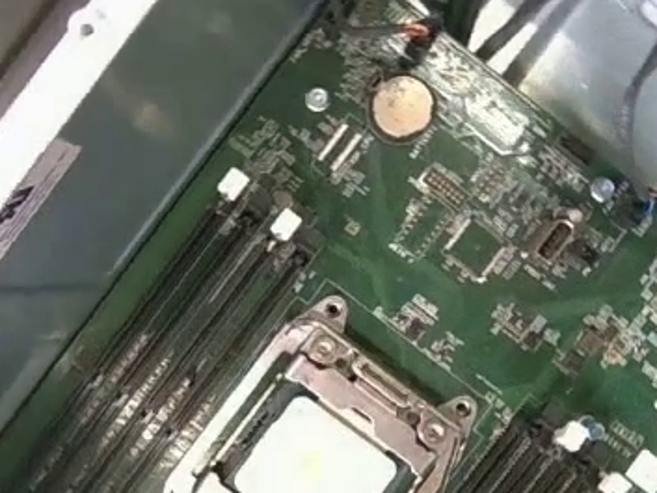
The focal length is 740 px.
Which of the point at 337,283 and the point at 62,240 is at the front, depth-wise?
the point at 62,240
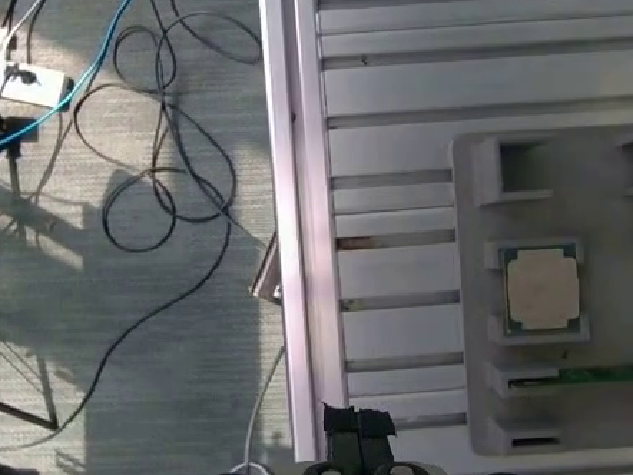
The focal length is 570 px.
Which of the point at 404,46 and the point at 265,361 is at the front, depth-wise?
the point at 404,46
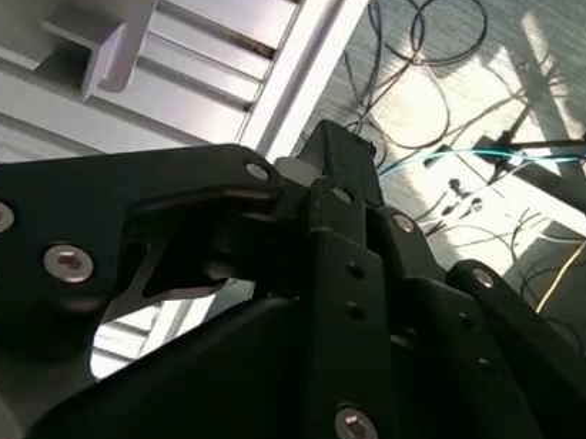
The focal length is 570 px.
Which of the point at 254,388 and the point at 498,146 is at the front, depth-wise?
the point at 254,388
